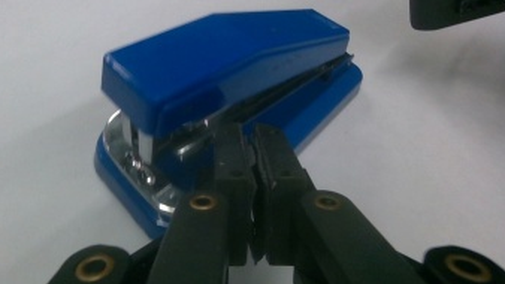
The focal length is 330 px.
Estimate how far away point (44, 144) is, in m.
0.129
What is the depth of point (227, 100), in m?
0.091
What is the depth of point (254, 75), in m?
0.099
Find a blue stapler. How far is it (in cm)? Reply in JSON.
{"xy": [247, 68], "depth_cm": 9.3}
